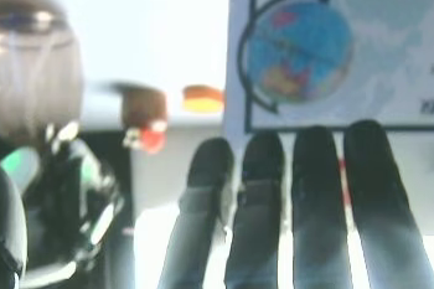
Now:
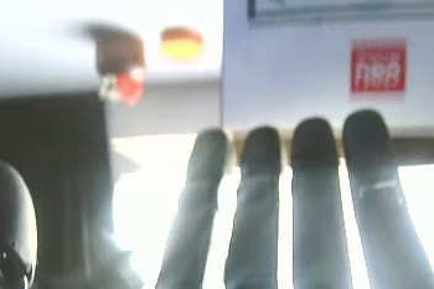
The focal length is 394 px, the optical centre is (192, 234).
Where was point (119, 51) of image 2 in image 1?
[143, 106]
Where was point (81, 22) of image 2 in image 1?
[109, 81]
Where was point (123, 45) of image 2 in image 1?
[147, 100]
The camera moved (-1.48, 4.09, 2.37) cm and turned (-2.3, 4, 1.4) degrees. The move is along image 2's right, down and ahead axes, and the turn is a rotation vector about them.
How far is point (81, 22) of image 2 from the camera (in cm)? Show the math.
Match in image 1: (109, 81)
Lens distortion: too large to triangulate
Depth ≈ 46.2 cm
